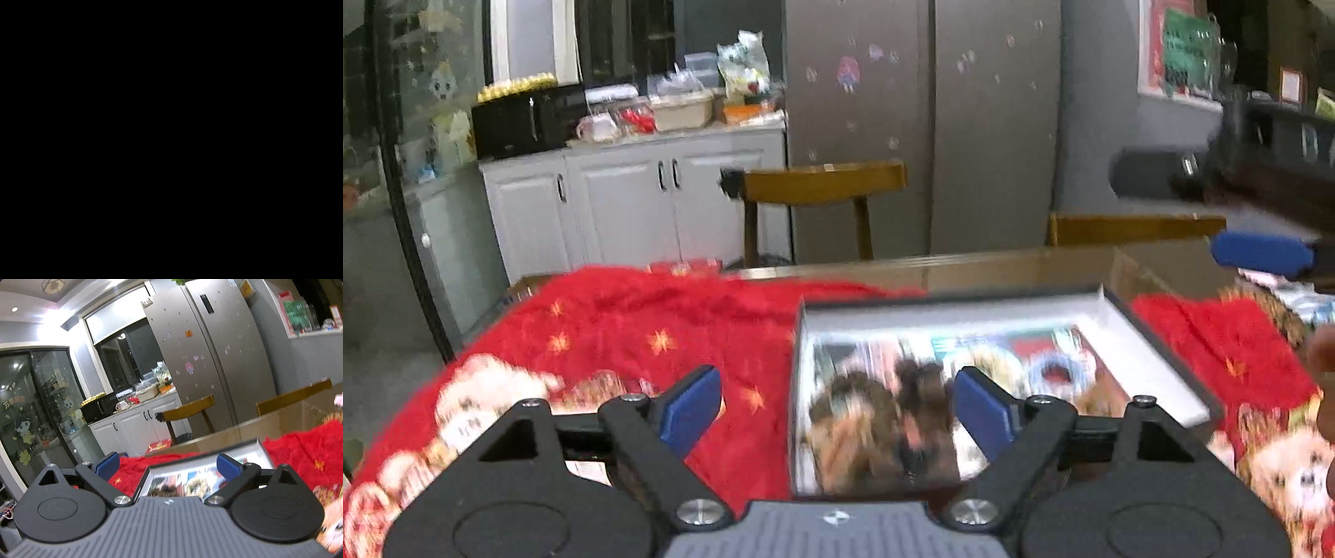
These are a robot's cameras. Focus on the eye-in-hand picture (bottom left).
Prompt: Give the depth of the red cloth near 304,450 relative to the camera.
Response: 277 mm

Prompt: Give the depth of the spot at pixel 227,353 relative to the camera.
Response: 1272 mm

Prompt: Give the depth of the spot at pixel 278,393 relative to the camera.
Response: 1369 mm

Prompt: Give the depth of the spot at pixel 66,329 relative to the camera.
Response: 2064 mm

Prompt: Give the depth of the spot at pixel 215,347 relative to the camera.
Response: 1272 mm

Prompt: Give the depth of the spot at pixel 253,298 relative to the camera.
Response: 1032 mm

